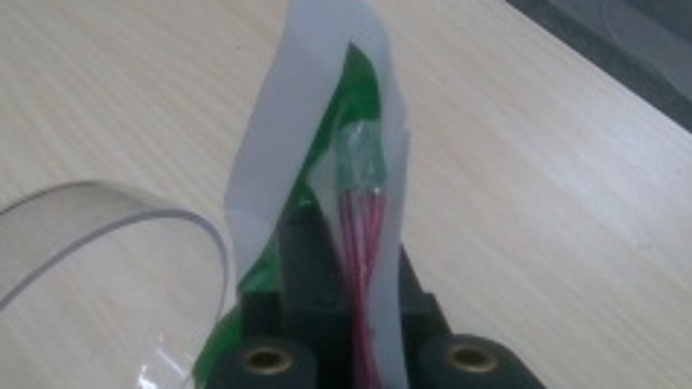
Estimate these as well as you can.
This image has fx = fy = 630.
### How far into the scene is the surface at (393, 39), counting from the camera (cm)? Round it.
44 cm

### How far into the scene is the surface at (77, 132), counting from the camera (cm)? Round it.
33 cm

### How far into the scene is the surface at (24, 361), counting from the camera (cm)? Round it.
26 cm

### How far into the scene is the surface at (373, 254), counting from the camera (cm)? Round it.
9 cm

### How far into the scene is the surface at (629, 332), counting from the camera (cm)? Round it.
34 cm

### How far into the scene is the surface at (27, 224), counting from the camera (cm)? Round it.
11 cm

